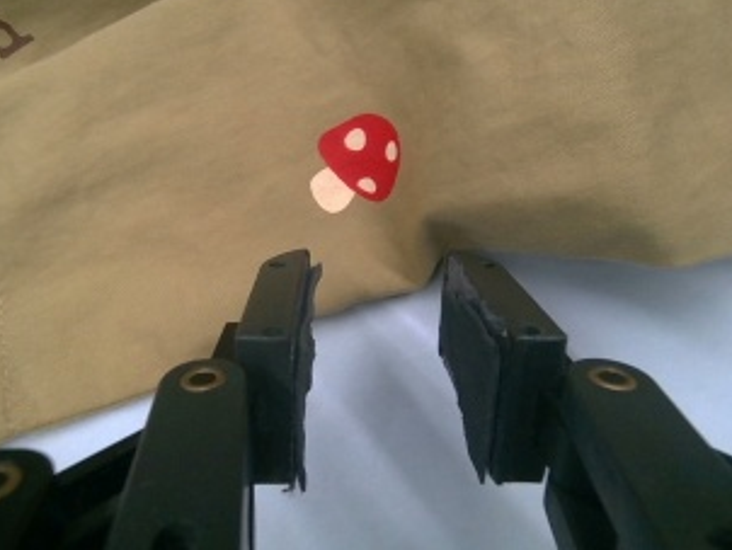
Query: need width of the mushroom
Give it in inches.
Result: The mushroom: about 0.7 inches.
